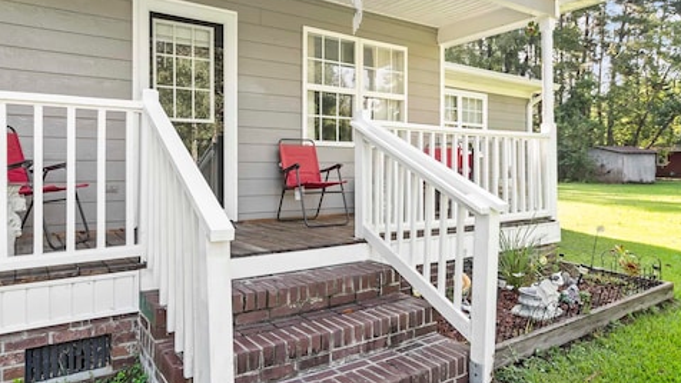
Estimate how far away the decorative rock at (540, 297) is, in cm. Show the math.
Edge pixels: (511, 310), (562, 310)
True span ≈ 35.8 cm
Span in pixels = 562 − 511 = 51 px
Focal length ≈ 470 px
Depth = focal length × true span / span in pixels = 470 × 35.8 / 51 = 329.9 cm
